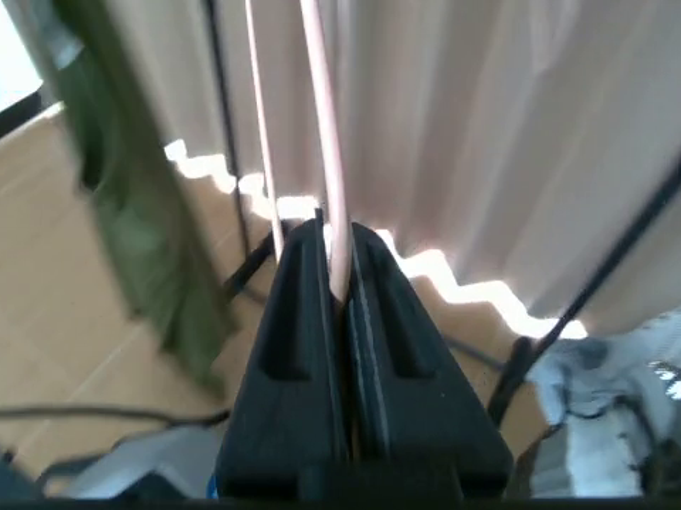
How much distance lies between pixel (515,333) and pixel (23,293), point to point? Answer in inches.
52.8 in
I need to know: is pixel (568,289) nearer the camera than pixel (585,108) is? Yes or no?
no
Need to know if pixel (36,199) is further from the camera than pixel (515,333). Yes or no?
yes
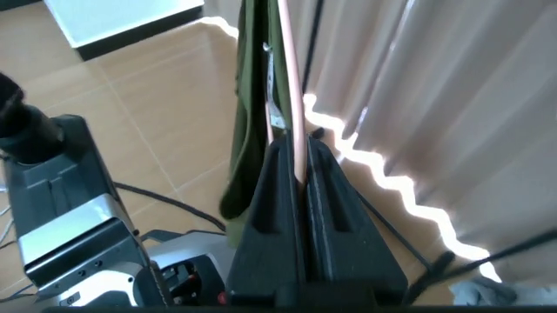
How much distance lies between pixel (101,271) and pixel (229,18), point to point? Answer in inches.
61.1 in
I need to know: is pixel (432,115) nearer the camera than pixel (158,219) is? Yes or no?
yes
Need to know if pixel (204,224) is further from the camera than pixel (440,116). Yes or no?
yes
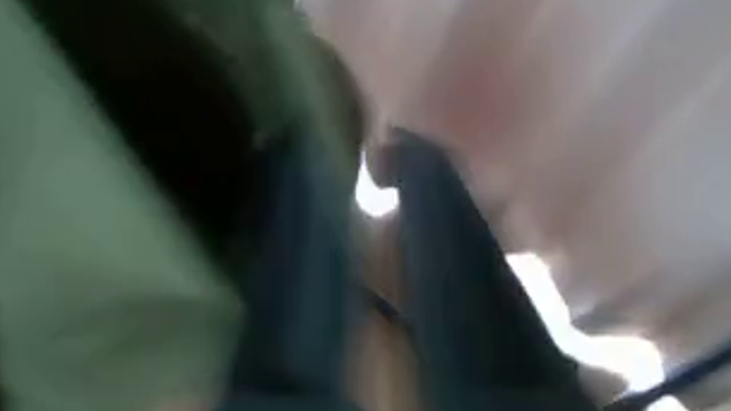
How much distance lies between pixel (513,215) and pixel (559,186), point to point? Answer in inches.
4.2 in
I need to know: is pixel (657,347) nearer the camera than pixel (662,157) is? Yes or no?
no
Need to know if pixel (397,99) is further from the camera than pixel (465,37). Yes or no?
yes
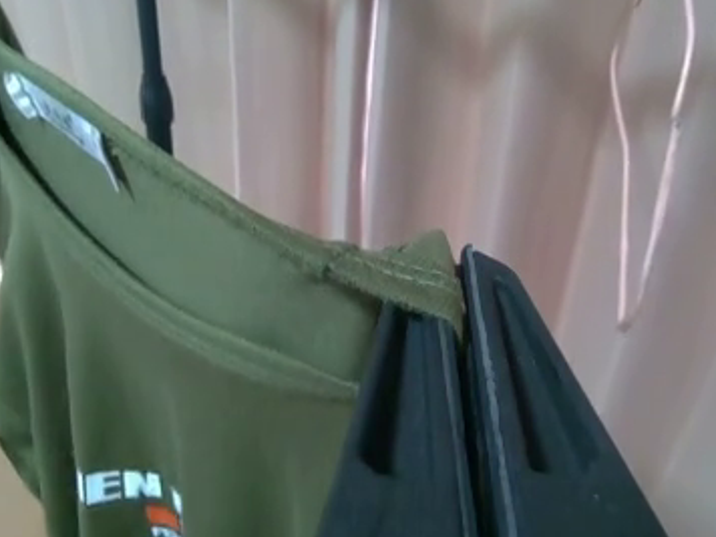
How much distance lies between pixel (354,23) and pixel (682,379), point to point? Answer in inches.
22.3 in
I need to know: is pixel (626,77) nearer the camera than pixel (407,214) is? Yes or no?
yes
Need to know if pixel (308,135) is further from the camera than pixel (493,57). Yes or no?
yes
